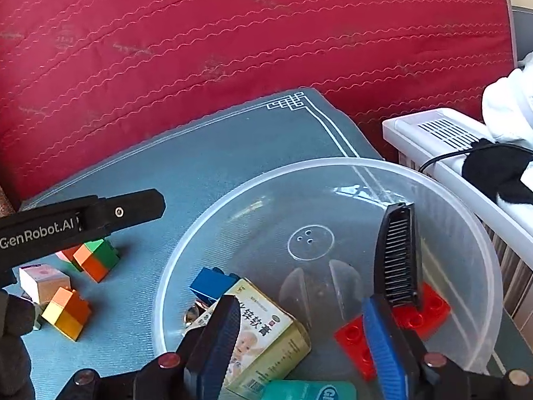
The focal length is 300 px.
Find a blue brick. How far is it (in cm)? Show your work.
Pixel: (211, 285)
Edges: (197, 297), (223, 271)
Apparent span = sqrt((223 - 197)**2 + (297 - 271)**2) = 37 px
Actual span ~ 2.4 cm
Distance from the camera = focal length * actual span / apparent span = 300 * 2.4 / 37 = 19.5 cm
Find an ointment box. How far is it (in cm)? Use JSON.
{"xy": [270, 334], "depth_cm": 14.3}
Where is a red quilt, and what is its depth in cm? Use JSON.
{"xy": [209, 12], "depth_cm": 50.7}
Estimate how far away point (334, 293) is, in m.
0.201
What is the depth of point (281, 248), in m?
0.241
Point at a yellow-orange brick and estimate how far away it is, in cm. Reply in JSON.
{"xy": [67, 312], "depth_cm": 20.9}
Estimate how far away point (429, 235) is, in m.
0.214
